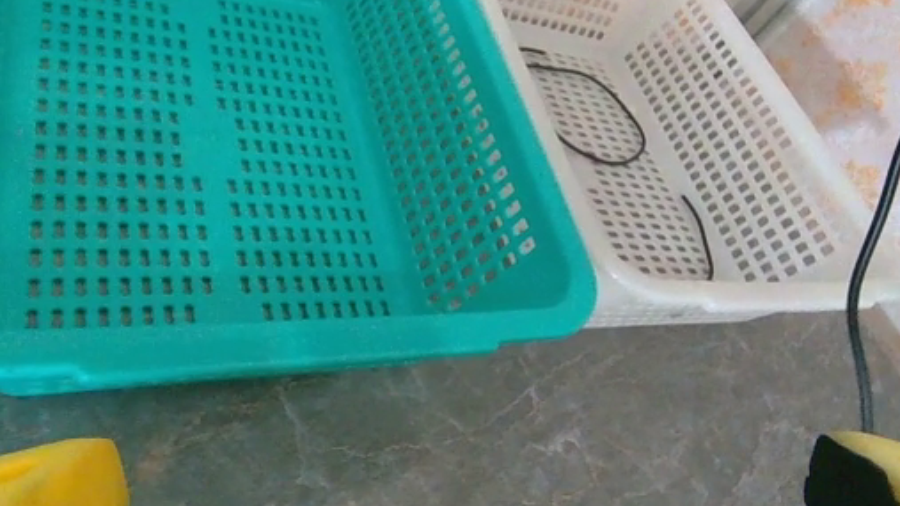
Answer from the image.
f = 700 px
**What distance lies between the teal basket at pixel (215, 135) and the tips of the gripper, in metres?**
That's about 0.332 metres.

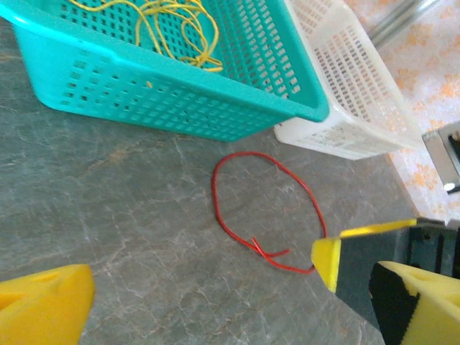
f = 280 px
**What distance lies between the white basket at pixel (356, 127) and the tips of the gripper, in metres?**
That's about 0.262 metres.

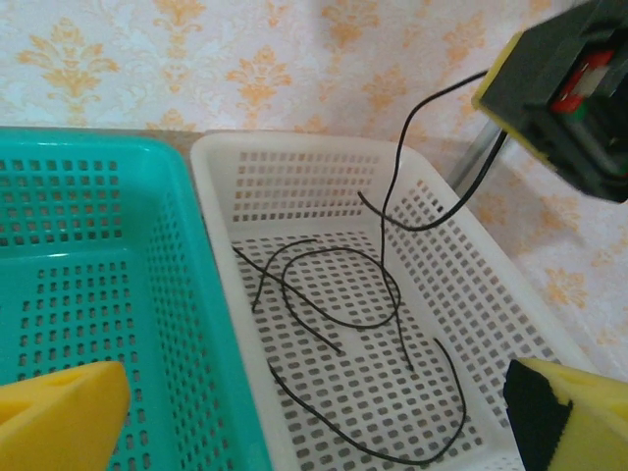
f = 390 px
**What distance lies between the white basket at pixel (273, 188) and the tips of the gripper, in metres?**
That's about 0.326 metres.

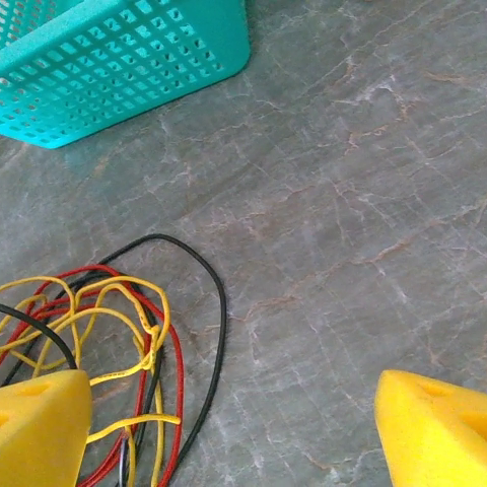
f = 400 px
**What distance lies between the teal basket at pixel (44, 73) and the tips of the gripper, in metres?**
That's about 0.231 metres.

